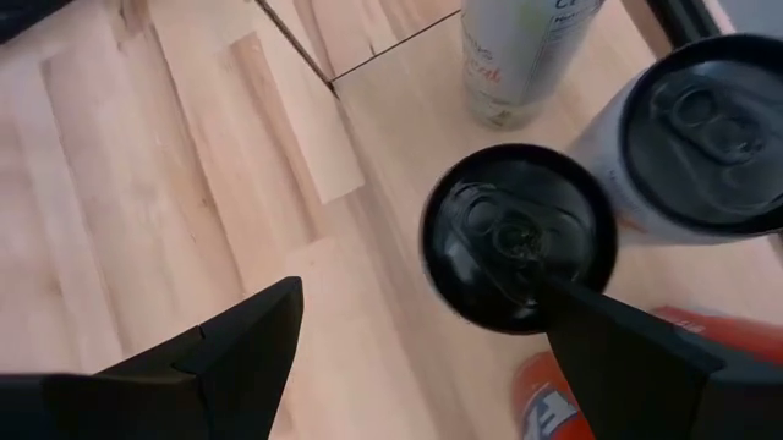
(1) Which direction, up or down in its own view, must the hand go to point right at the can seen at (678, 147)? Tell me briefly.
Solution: Up, in the image.
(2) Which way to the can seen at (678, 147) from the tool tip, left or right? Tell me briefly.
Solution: Right, no doubt.
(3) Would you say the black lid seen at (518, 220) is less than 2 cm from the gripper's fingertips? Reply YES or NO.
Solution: NO
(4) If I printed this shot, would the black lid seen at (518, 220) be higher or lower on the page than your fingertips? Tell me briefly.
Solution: In the shot, the black lid seen at (518, 220) appears higher than the fingertips.
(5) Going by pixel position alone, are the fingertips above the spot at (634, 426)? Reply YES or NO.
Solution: YES.
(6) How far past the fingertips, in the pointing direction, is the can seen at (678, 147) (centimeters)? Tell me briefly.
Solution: 1.2 cm along the approach axis.
